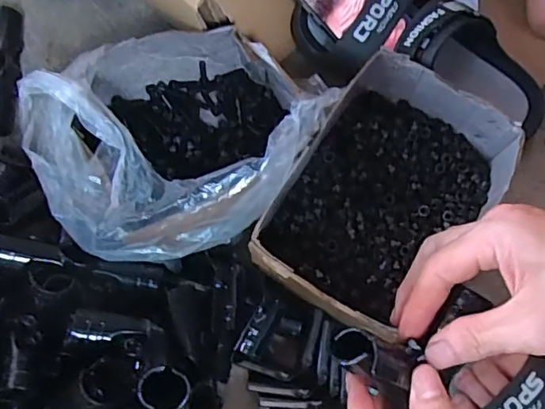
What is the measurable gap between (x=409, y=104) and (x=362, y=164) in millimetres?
76

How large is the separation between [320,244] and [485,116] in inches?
6.81

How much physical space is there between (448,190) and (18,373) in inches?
14.53

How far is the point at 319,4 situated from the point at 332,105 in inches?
3.96

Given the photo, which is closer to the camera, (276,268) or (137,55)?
(276,268)

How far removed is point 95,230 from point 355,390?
0.203 metres

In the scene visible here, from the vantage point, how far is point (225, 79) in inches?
21.68

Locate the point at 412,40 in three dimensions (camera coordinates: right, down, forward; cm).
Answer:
(11.8, -13.9, 45.6)

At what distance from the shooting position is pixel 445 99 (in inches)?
18.22

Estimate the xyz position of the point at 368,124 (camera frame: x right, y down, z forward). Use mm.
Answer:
(86, -72, 484)

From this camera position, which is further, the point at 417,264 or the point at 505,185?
the point at 505,185

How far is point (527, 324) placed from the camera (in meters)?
0.256

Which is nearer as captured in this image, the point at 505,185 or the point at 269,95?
the point at 505,185

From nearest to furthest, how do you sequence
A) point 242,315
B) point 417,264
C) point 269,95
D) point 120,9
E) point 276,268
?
point 417,264
point 276,268
point 242,315
point 269,95
point 120,9

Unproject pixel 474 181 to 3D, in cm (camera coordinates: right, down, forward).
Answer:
(17.5, -1.9, 46.6)

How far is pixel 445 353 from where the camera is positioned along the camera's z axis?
0.287m

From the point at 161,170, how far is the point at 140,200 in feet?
0.381

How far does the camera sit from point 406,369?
0.288 metres

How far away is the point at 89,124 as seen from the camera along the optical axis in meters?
0.401

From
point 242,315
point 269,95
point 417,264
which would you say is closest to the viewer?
point 417,264

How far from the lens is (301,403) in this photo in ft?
1.423

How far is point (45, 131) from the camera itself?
416mm

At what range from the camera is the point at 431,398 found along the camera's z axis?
0.918 ft
